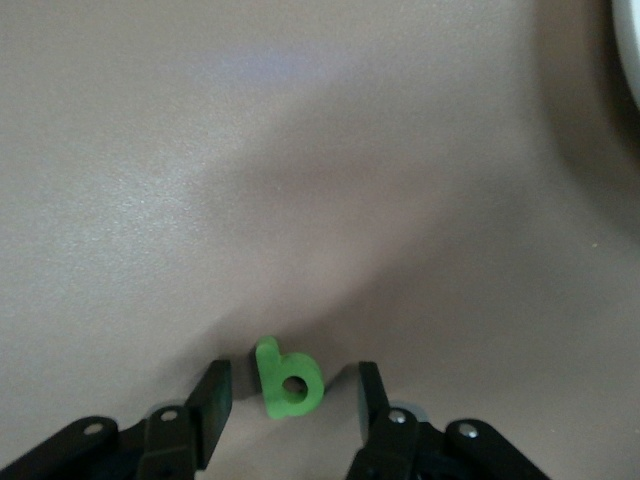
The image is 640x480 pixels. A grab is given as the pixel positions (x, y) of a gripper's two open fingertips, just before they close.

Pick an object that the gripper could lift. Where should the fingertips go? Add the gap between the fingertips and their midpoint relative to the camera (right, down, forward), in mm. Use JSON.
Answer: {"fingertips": [[235, 379], [347, 367]], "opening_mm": 46, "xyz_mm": [-13, 54, 159]}

